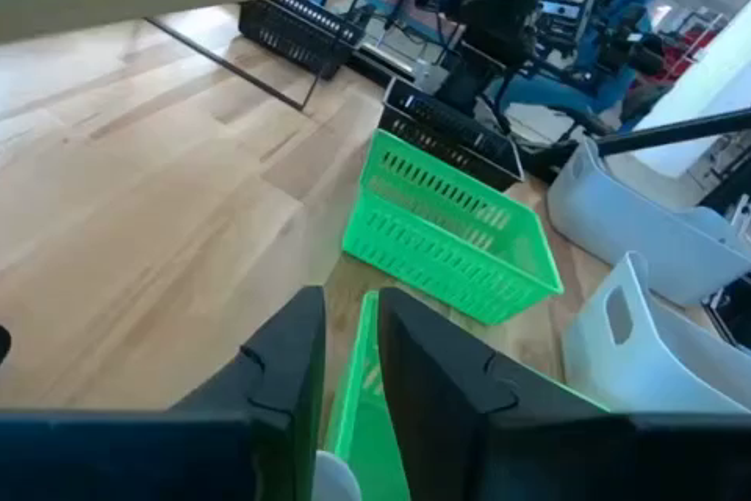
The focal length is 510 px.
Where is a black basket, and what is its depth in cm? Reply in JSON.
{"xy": [409, 115], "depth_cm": 57.2}
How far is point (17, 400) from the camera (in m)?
0.195
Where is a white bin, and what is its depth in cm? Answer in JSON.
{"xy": [690, 245], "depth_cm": 52.3}
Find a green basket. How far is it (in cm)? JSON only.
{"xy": [495, 260], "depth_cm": 32.7}
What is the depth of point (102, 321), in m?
0.238
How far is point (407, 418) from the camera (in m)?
0.084
